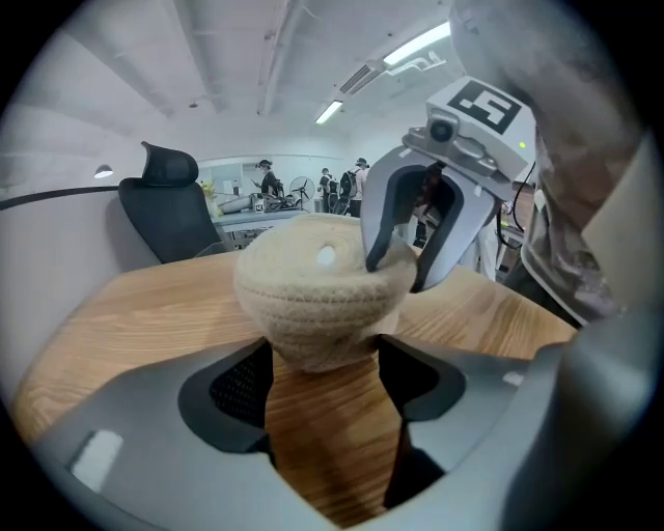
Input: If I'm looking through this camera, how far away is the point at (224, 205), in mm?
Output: ~1249 millimetres.
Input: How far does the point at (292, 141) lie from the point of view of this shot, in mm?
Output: ~4185 millimetres.
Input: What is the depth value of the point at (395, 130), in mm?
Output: ~3101 millimetres.
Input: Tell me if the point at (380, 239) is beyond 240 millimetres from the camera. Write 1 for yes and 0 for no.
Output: 0
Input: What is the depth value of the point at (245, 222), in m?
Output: ~0.920 metres.
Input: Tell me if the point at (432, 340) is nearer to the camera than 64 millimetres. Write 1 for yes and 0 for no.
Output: 0
